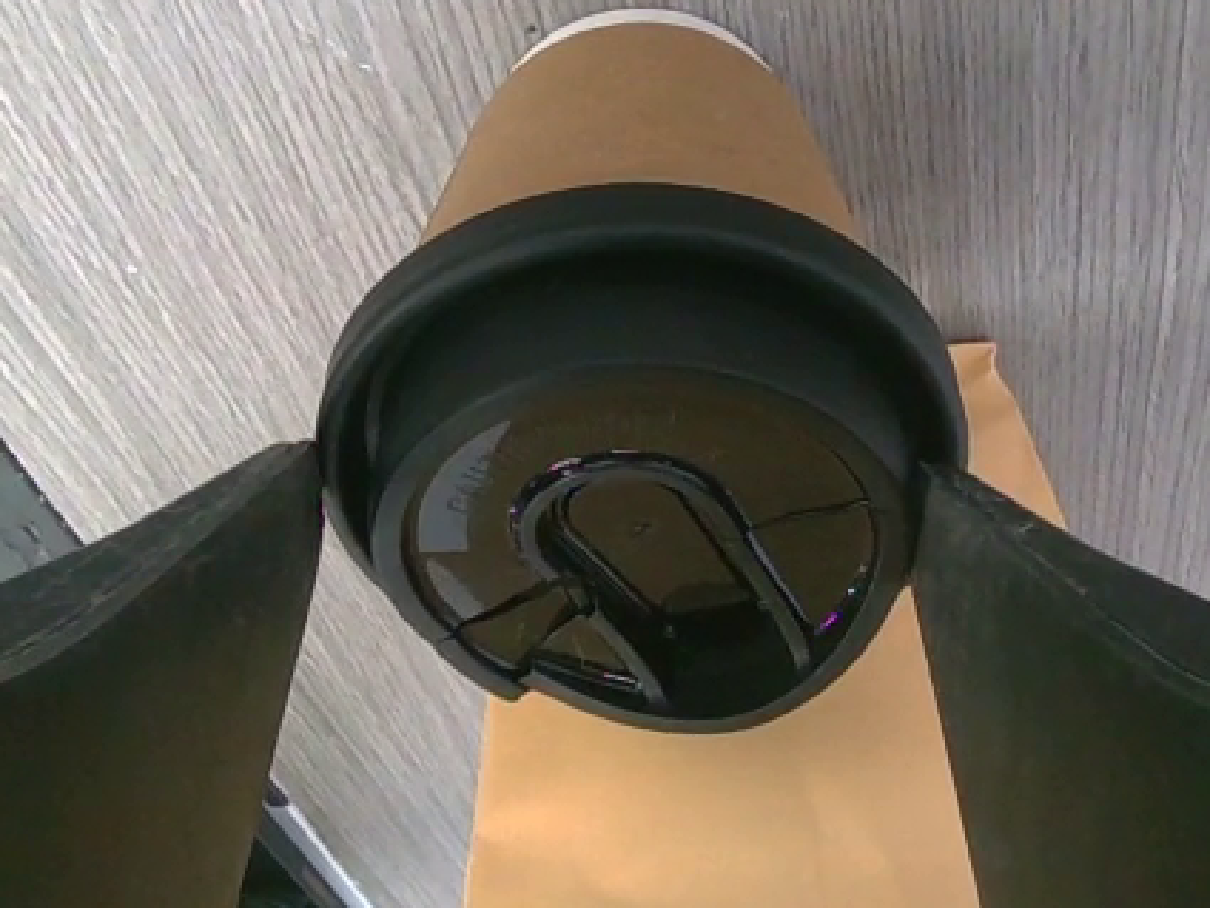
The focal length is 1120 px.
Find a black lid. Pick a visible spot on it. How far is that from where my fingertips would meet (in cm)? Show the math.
Where the fingertips would meet: pixel (609, 483), depth ~ 14.9 cm
Black lid: pixel (630, 422), depth ~ 13.1 cm
Forward = object depth - fingertip depth = 13.1 - 14.9 = -1.8 cm
Right of the fingertips ~ 0.3 cm
Down from the fingertips ~ -0.9 cm
Straight-line distance = sqrt(forward**2 + right**2 + down**2) = sqrt((-1.8)**2 + 0.3**2 + (-0.9)**2) = 2.0 cm
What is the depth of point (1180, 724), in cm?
7.5
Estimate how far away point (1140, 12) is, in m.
0.205
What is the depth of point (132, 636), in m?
0.093
